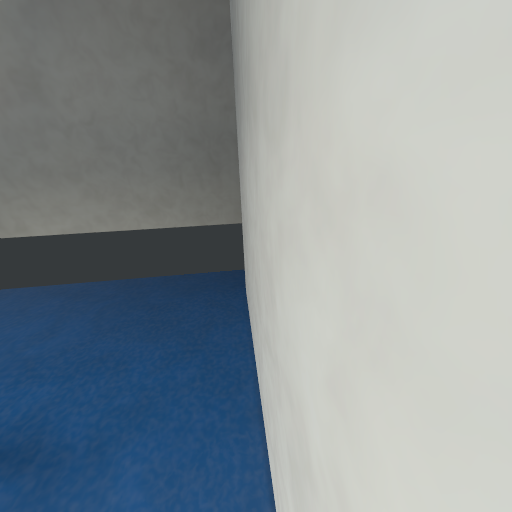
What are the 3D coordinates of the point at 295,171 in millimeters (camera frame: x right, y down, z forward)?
(70, -149, 393)

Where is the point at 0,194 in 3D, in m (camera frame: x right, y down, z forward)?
(-5.641, -1.358, 4.905)

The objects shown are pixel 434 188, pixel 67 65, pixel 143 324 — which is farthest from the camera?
pixel 67 65

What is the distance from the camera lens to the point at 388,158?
16.4cm

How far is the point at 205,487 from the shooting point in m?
1.321

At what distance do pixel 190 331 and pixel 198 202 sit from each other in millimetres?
3786

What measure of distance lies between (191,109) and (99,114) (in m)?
1.837

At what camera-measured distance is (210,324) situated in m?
2.538

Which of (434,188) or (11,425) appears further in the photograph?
(11,425)

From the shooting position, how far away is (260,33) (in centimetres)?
61.7

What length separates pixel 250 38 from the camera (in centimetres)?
81.4

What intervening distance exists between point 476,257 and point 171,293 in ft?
10.832

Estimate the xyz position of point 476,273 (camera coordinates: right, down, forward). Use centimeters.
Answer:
(10.9, 0.9, 11.0)

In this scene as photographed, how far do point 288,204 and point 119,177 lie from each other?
581.1 cm

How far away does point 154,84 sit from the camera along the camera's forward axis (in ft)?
14.416

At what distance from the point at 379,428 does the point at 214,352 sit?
2204 mm

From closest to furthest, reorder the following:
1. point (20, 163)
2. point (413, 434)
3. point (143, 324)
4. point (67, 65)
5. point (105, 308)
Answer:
point (413, 434)
point (143, 324)
point (105, 308)
point (67, 65)
point (20, 163)

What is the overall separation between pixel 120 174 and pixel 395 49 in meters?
6.040

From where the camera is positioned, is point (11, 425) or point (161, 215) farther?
point (161, 215)

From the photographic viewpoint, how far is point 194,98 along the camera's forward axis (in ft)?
14.987

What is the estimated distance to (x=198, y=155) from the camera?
16.512 feet

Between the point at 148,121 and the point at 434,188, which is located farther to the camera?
the point at 148,121

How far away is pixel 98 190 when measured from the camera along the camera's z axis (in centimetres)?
510.3
